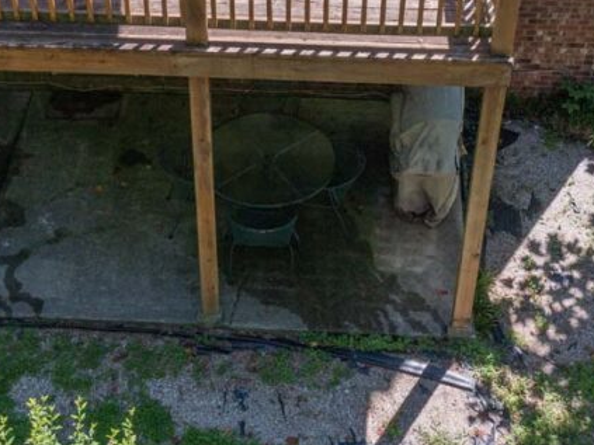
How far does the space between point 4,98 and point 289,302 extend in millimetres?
4092

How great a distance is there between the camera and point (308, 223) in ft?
30.3

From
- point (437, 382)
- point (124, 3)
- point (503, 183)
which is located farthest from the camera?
point (503, 183)

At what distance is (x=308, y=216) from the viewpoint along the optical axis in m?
9.30

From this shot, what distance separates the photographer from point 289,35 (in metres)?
6.90

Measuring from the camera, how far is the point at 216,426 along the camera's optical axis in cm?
768

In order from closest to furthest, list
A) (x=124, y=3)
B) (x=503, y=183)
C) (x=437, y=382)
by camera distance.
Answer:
(x=124, y=3) < (x=437, y=382) < (x=503, y=183)

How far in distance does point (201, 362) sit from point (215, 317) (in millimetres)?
422

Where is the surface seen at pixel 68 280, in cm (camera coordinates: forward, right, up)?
(866, -192, -48)

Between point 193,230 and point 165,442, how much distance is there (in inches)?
88.6

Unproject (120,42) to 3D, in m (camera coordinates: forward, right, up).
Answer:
(6.82, -1.20, 1.21)

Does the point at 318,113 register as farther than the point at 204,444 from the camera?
Yes

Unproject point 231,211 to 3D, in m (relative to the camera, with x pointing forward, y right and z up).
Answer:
(8.86, -0.57, 0.10)

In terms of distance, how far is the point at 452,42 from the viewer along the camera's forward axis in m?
6.83

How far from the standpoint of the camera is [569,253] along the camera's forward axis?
30.0ft

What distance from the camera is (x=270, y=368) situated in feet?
26.5

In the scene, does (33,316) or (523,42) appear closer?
(33,316)

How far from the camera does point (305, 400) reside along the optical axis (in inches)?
310

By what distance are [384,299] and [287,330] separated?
87 centimetres

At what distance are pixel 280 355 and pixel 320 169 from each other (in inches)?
67.6

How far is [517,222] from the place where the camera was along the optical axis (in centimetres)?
938

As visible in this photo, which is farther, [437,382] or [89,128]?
[89,128]

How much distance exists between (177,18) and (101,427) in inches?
120
